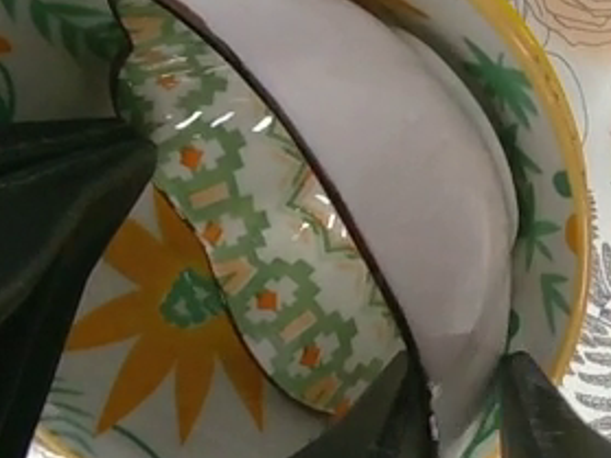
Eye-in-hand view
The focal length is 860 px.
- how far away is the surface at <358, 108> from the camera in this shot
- Approximately 118 mm.
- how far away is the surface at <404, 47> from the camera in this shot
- Approximately 133 mm.
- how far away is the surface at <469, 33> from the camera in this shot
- Approximately 136 mm.
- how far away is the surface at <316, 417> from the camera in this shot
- Approximately 193 mm.
